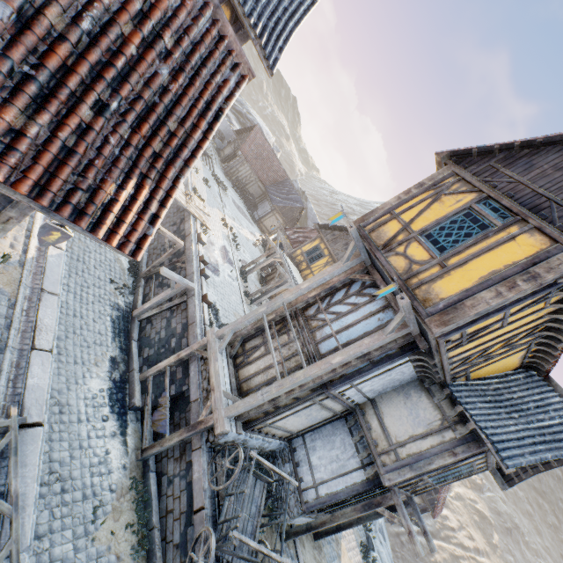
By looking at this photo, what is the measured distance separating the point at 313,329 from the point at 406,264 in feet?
12.3

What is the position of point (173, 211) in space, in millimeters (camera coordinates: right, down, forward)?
(-6873, -4460, 17953)

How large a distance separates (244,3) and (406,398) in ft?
38.4

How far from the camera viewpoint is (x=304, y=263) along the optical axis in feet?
72.5

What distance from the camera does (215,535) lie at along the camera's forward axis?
21.8 ft

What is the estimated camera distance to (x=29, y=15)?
285 centimetres

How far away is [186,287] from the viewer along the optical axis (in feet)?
39.8

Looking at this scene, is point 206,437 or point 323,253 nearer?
point 206,437

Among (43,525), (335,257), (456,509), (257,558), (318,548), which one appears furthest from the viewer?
(456,509)

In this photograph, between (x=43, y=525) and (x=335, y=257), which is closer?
(x=43, y=525)

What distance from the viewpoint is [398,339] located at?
24.6 ft

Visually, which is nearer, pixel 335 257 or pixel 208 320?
pixel 208 320

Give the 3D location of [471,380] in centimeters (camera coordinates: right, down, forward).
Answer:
(597, 310, 882)

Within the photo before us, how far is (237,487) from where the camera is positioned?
766 cm

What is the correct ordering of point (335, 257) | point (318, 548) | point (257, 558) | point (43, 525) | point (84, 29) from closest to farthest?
1. point (84, 29)
2. point (43, 525)
3. point (257, 558)
4. point (318, 548)
5. point (335, 257)

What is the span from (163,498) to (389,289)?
28.5ft

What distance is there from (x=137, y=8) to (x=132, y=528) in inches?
431

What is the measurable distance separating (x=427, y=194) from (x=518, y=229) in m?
2.33

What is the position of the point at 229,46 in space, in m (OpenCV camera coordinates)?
(-0.86, -3.86, 4.62)

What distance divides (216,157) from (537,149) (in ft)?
105

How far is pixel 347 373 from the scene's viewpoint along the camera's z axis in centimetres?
806

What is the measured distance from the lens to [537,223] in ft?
19.2

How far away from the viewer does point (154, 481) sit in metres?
8.53
